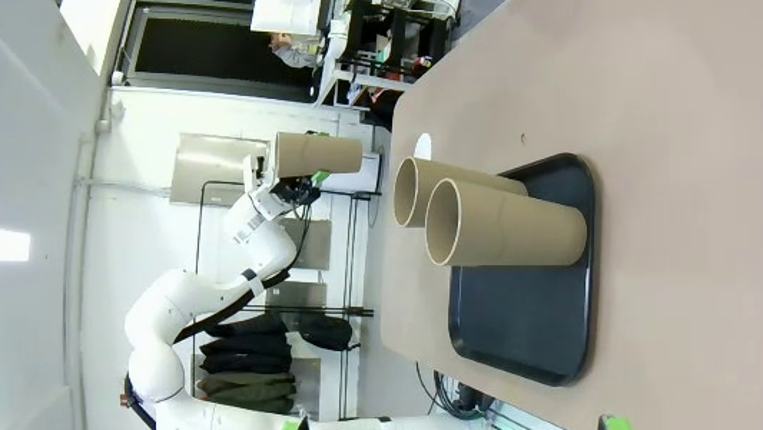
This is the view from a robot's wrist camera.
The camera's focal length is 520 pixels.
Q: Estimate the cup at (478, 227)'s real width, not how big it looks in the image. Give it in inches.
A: 2.9 in
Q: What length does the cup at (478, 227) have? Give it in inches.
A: 6.7 in
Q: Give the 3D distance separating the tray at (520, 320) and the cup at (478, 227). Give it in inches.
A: 8.4 in
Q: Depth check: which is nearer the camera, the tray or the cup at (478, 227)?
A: the cup
